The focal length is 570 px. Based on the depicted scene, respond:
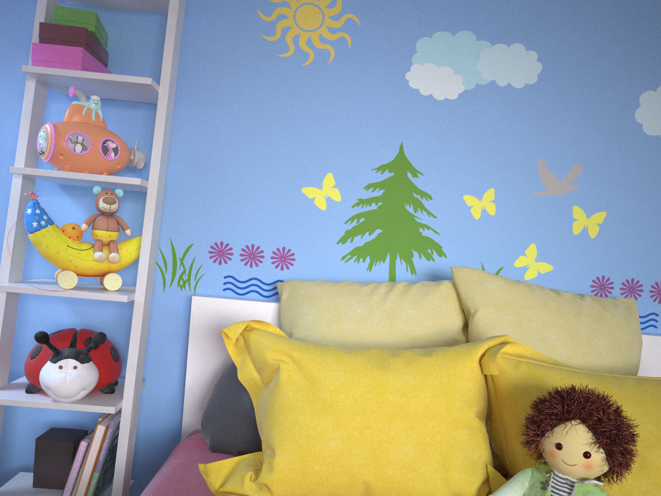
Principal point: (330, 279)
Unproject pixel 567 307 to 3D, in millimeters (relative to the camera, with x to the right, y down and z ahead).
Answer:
(631, 75, 1524)

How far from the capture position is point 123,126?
175 centimetres

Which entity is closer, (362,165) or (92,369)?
(92,369)

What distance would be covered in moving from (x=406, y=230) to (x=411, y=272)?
0.43 feet

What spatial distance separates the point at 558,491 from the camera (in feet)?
3.39

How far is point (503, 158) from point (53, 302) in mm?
1476

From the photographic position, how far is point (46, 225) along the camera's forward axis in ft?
4.83

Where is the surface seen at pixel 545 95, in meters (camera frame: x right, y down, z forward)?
(0.67, -0.57, 1.79)

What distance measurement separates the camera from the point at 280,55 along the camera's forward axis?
5.75ft

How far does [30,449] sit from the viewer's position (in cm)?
180

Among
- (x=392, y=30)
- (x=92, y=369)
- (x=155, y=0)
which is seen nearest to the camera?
(x=92, y=369)

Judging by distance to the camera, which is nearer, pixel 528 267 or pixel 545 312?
pixel 545 312

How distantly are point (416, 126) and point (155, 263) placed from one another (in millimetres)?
889

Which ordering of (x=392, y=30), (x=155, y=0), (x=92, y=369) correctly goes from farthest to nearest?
1. (x=392, y=30)
2. (x=155, y=0)
3. (x=92, y=369)

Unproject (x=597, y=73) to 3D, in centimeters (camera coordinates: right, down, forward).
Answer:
(84, -64, 179)

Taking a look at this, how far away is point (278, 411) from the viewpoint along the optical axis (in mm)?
1178

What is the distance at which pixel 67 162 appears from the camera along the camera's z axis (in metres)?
1.50

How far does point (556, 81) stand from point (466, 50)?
301mm

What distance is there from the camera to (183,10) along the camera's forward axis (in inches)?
66.1

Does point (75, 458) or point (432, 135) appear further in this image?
point (432, 135)

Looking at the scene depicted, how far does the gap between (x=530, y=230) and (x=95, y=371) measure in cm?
135

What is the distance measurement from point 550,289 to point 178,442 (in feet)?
4.01

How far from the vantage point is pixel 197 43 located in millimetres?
1743
